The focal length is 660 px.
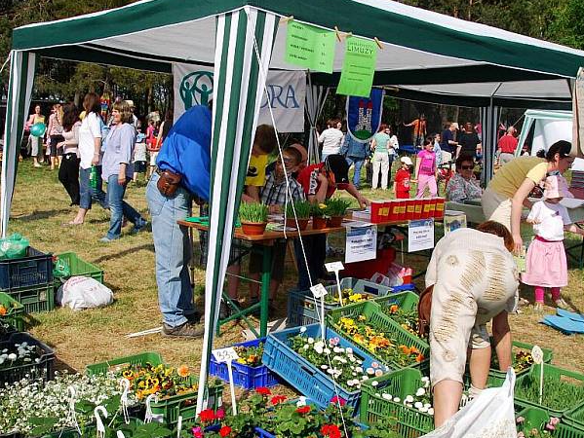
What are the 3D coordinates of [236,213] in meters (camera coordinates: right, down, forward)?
(-0.30, -0.03, 3.57)

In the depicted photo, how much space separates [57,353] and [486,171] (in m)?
7.32

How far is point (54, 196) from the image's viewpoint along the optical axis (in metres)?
11.5

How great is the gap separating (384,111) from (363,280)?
24.4 meters

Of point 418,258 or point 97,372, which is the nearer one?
point 97,372

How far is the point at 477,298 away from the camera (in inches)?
126

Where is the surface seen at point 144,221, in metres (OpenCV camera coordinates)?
(-1.96, 0.03, 8.95)

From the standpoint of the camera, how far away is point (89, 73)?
22149 mm

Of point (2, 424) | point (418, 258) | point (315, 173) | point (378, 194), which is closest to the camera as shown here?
point (2, 424)

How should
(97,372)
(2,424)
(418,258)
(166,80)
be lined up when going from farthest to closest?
(166,80), (418,258), (97,372), (2,424)

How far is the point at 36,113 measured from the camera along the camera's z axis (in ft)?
57.9

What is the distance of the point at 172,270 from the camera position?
185 inches

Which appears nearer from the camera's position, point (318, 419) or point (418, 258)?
point (318, 419)

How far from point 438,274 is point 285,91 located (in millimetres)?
5269

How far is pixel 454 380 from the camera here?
122 inches

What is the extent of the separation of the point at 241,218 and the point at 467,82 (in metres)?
3.07

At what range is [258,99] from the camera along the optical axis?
11.5 feet

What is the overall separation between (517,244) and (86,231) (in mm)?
5557

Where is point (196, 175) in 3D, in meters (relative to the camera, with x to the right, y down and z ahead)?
(-0.65, -0.30, 4.57)

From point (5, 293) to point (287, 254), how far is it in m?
3.79

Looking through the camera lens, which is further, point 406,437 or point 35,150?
point 35,150

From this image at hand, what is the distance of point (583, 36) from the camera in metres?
28.8

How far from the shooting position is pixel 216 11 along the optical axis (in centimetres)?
334
